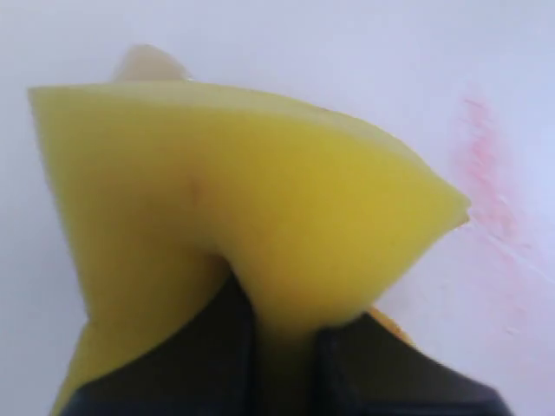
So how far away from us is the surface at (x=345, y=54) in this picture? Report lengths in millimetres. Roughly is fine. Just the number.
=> 185
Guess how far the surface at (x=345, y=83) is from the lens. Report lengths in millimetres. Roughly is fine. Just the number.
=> 186
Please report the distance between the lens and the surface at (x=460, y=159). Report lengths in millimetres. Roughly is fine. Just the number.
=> 178
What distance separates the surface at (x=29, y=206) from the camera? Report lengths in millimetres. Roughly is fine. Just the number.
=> 227
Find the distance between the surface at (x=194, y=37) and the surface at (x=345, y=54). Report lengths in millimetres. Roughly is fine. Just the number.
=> 71
